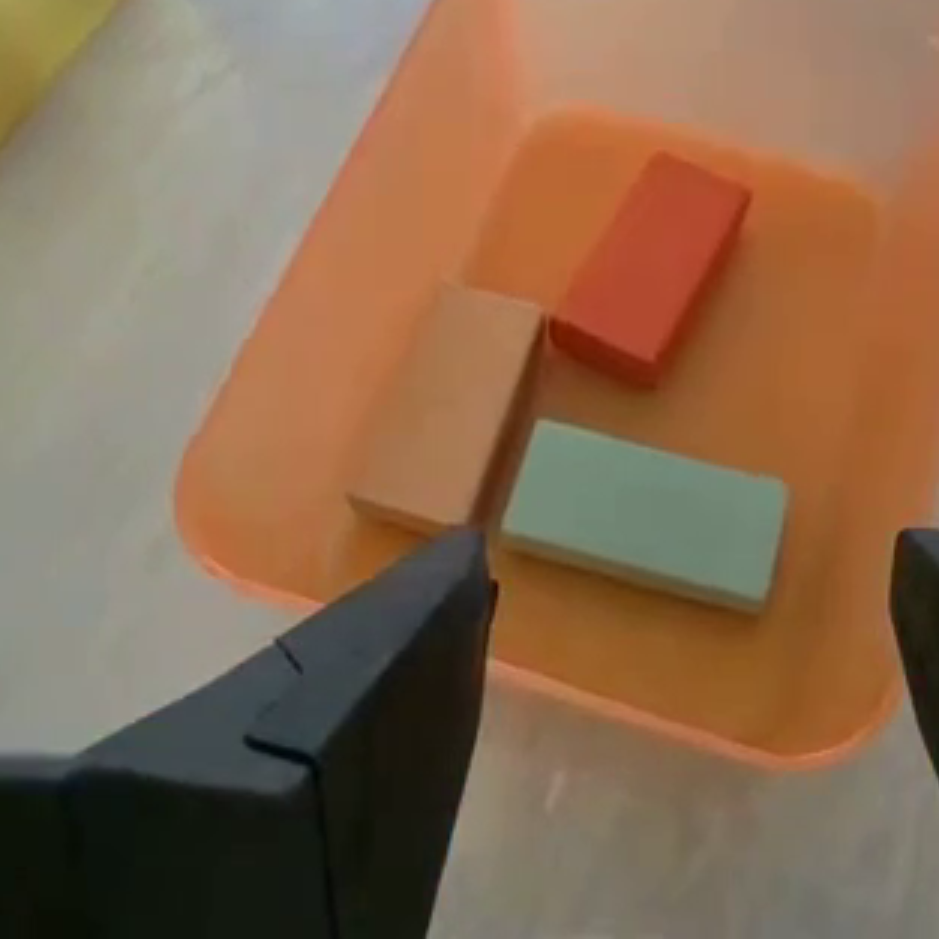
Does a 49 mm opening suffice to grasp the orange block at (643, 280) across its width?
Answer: Yes.
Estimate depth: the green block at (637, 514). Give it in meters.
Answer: 0.22 m.
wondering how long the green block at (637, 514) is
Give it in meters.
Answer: 0.06 m.
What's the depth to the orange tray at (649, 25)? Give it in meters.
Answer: 0.25 m.
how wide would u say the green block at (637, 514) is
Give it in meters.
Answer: 0.03 m.
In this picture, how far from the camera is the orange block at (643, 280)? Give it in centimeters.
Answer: 24 cm.
